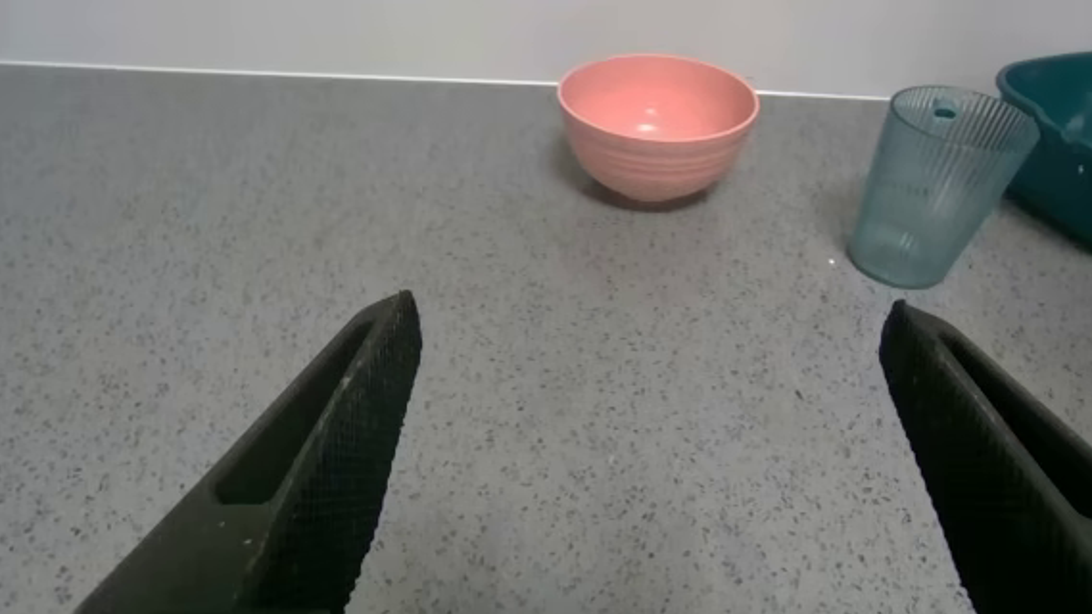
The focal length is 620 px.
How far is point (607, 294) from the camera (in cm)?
40.5
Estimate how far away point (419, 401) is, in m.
0.34
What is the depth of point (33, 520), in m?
0.28
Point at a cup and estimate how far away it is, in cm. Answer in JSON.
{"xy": [935, 183], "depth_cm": 36.2}
